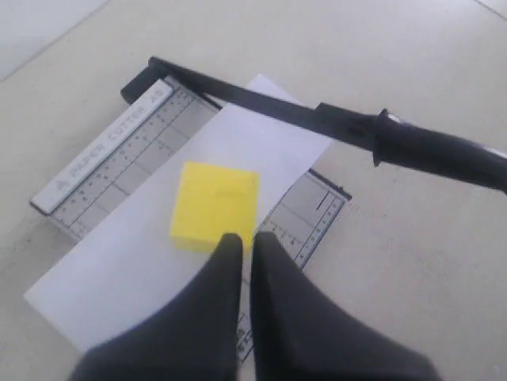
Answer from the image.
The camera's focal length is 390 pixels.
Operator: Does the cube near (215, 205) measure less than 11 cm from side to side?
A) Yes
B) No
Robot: A
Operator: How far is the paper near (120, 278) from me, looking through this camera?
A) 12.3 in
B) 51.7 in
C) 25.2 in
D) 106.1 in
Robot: A
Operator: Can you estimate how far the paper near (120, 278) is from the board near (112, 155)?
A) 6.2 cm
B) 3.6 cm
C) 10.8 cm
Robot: C
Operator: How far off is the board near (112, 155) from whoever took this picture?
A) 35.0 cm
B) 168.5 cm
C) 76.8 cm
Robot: A
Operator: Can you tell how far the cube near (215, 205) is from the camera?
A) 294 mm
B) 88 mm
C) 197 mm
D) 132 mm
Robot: A
